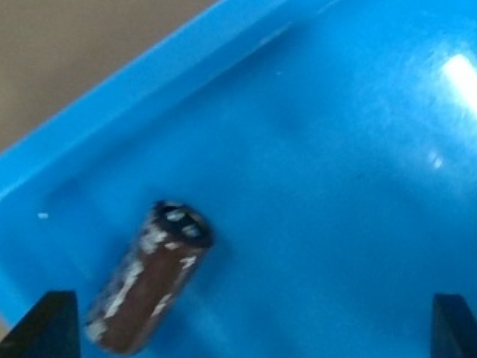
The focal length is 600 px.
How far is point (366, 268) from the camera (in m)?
0.26
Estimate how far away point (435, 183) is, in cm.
25.4
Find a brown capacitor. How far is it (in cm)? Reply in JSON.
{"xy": [150, 276], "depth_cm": 23.6}
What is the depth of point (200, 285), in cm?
26.8
